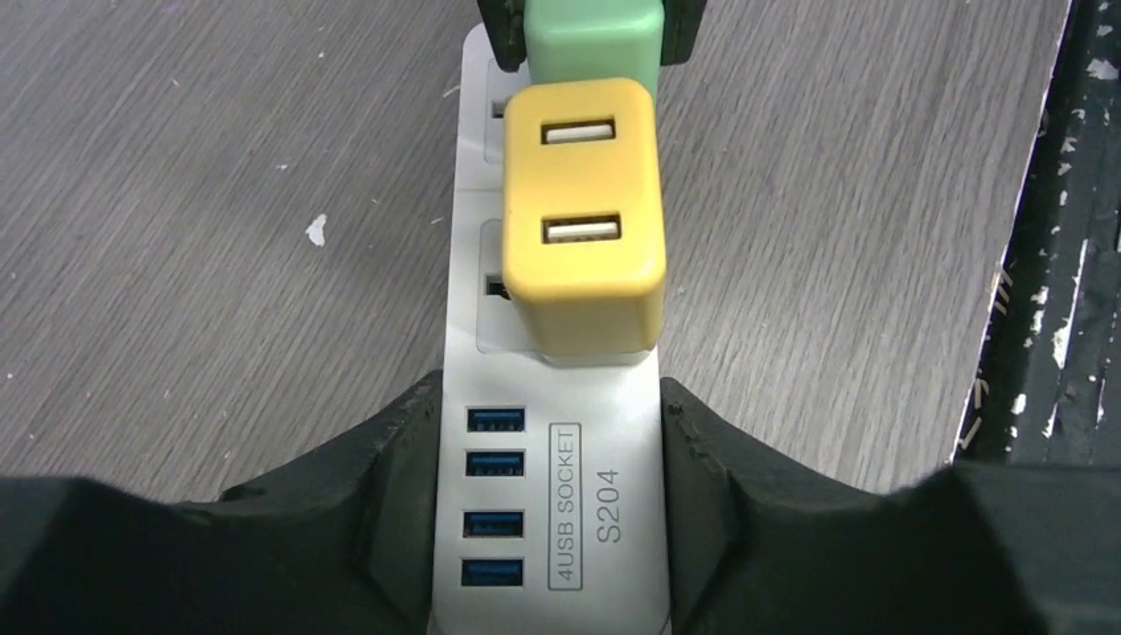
From the yellow USB plug @ (x=582, y=188), is the white power strip @ (x=550, y=568) down or up in the frame?

down

I'm curious, is the yellow USB plug @ (x=582, y=188) narrower than 1.1 cm? Return a boolean.

false

